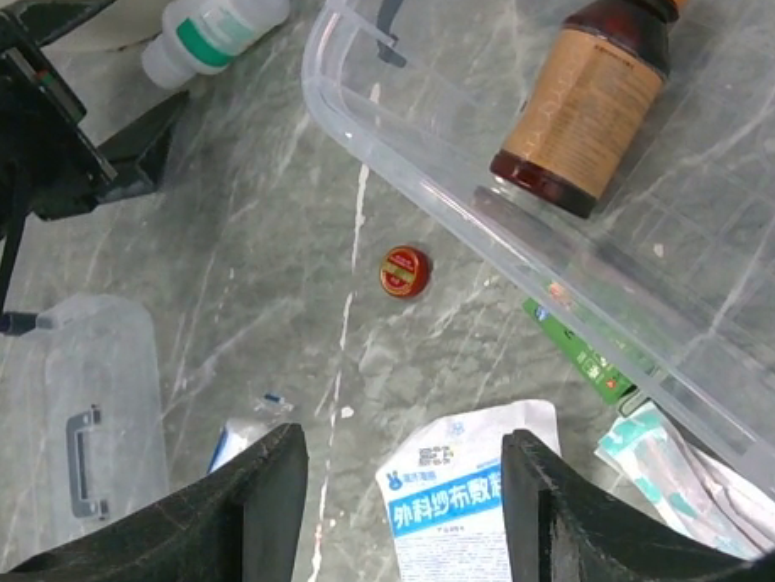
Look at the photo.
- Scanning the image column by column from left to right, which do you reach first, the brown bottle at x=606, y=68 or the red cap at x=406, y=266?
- the red cap
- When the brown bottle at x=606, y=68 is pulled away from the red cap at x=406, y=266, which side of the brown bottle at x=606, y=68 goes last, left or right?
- left
